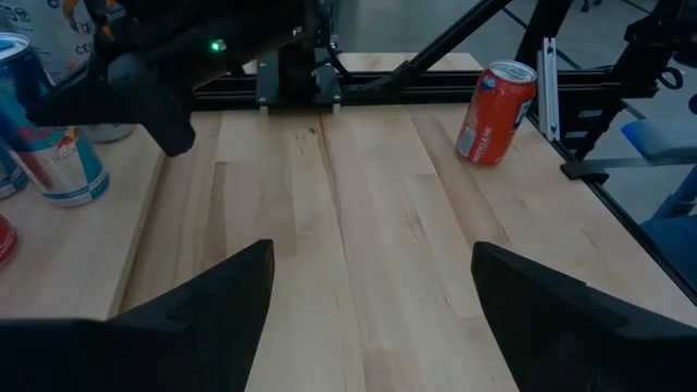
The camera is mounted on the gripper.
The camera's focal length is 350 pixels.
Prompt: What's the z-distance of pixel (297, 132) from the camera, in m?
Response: It's roughly 0.50 m from the lens.

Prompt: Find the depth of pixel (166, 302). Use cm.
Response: The depth is 7 cm.

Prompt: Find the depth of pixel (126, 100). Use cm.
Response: 19 cm or so.

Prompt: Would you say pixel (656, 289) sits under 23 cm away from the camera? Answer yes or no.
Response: no

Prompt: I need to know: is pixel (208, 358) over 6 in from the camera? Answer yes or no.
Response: no

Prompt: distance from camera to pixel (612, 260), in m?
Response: The depth is 0.38 m.

